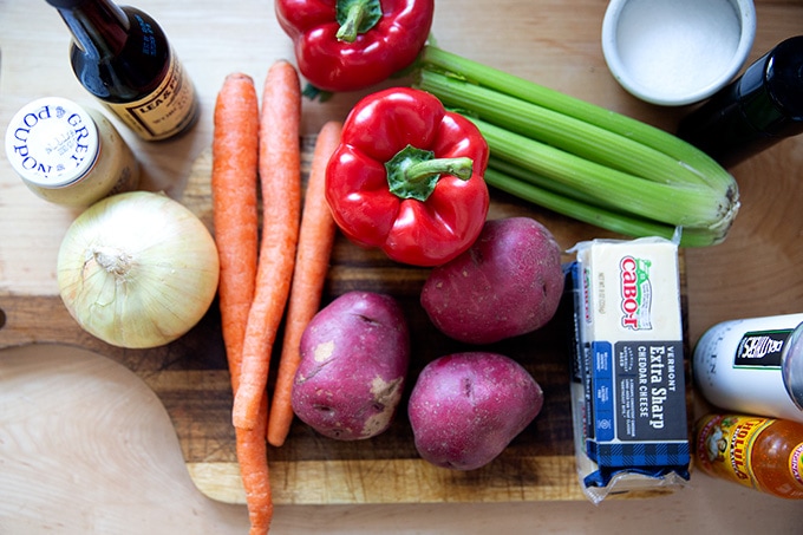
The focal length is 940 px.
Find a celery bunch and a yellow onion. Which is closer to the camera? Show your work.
Celery bunch: pixel (586, 155), depth ~ 54.4 cm
Yellow onion: pixel (137, 269), depth ~ 49.4 cm
Comparison: 49.4 < 54.4
Answer: yellow onion
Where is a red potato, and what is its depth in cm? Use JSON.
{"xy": [352, 366], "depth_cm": 50.0}
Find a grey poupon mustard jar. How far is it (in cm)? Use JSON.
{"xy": [69, 152], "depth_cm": 49.2}
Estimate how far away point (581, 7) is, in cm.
58.3
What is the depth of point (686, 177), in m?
0.54
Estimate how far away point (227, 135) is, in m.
0.55
